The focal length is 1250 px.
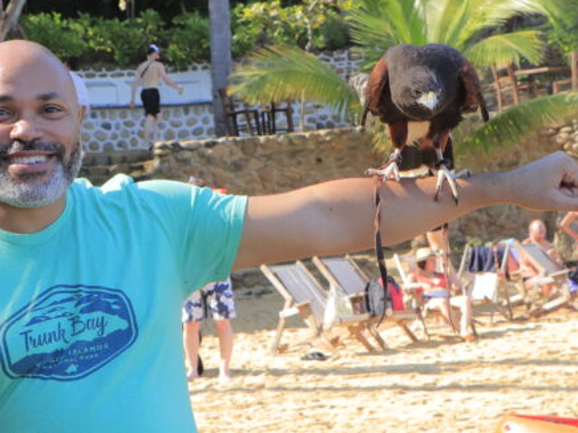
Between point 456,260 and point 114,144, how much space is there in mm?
4911

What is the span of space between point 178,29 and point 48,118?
61.3ft

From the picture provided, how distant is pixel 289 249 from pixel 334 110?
15.9 metres

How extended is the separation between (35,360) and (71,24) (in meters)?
18.1

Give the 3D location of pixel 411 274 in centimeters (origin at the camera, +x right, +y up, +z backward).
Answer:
(119, -56, -1234)

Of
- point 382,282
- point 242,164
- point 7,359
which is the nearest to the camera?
point 7,359

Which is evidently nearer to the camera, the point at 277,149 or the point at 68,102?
the point at 68,102

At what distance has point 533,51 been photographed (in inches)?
527

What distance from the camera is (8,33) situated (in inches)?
582

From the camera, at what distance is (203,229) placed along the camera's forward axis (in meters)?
2.16

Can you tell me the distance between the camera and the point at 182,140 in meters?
17.8

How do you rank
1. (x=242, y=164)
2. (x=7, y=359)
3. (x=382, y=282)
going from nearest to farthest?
(x=7, y=359) < (x=382, y=282) < (x=242, y=164)

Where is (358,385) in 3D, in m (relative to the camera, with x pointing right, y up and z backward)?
(0.51, -1.25, -9.35)

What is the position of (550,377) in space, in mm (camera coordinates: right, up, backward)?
(1885, -1164, -9177)

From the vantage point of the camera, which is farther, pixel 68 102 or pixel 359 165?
pixel 359 165

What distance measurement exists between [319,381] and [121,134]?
27.3 ft

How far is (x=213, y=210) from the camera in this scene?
2.17 m

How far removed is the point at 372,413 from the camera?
27.0 ft

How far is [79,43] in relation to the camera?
19.1m

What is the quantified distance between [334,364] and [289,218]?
330 inches

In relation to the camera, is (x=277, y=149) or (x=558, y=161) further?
(x=277, y=149)

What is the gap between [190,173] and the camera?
52.7ft

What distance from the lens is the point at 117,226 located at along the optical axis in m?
2.09
